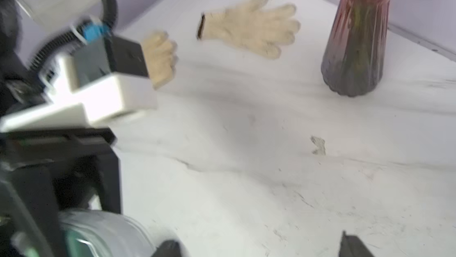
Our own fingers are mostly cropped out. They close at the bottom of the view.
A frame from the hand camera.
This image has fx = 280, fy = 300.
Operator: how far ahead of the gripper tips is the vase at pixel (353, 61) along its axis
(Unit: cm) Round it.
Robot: 34
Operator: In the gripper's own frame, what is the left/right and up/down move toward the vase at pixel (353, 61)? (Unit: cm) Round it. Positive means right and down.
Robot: +15, +6
